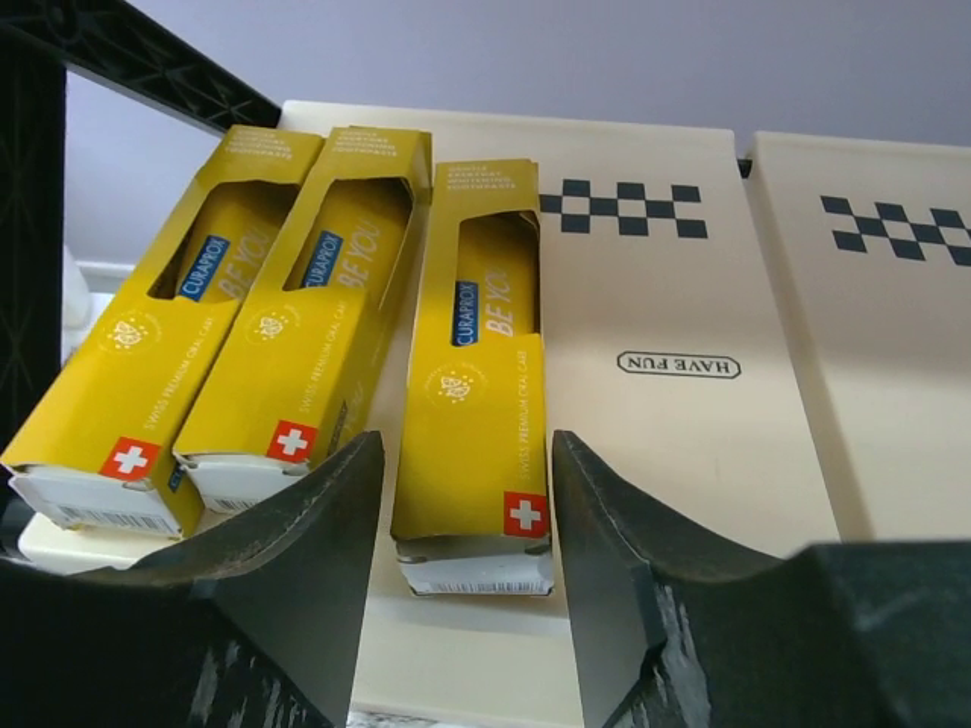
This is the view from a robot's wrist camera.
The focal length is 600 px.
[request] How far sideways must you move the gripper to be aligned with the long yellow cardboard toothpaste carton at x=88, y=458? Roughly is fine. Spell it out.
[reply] left: three inches
